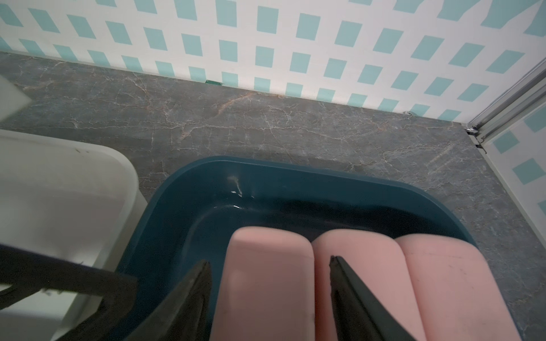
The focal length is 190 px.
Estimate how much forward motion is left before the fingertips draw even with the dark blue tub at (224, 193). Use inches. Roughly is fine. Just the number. 4
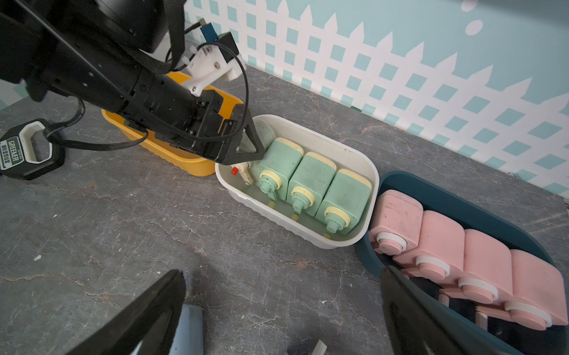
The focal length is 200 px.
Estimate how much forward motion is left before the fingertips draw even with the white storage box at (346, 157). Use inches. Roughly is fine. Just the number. 11
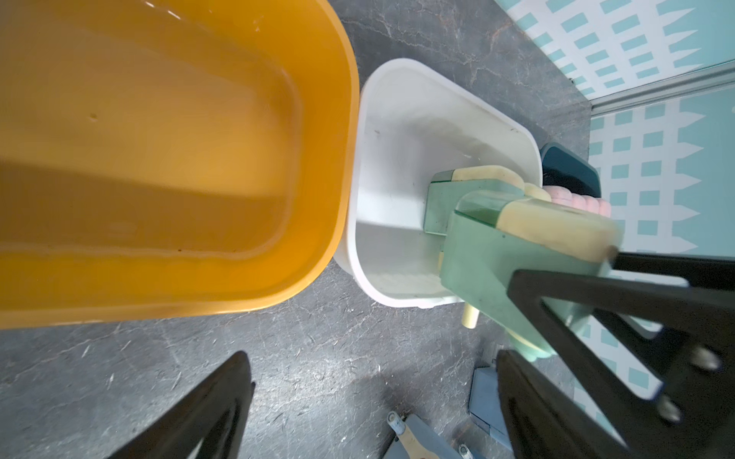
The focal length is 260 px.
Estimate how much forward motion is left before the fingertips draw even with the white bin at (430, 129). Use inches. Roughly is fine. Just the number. 8
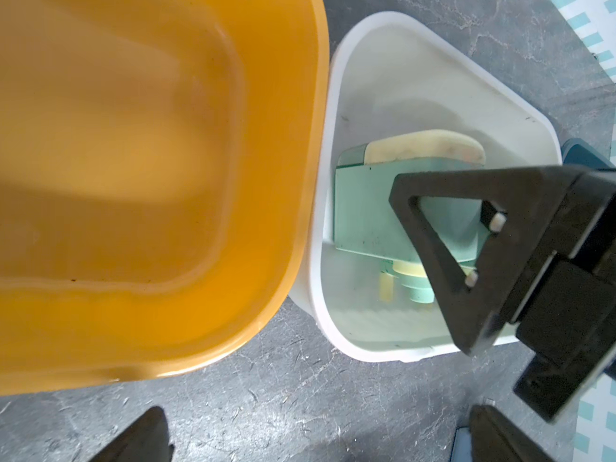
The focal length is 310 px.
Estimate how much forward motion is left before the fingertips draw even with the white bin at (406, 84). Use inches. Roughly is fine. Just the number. 6
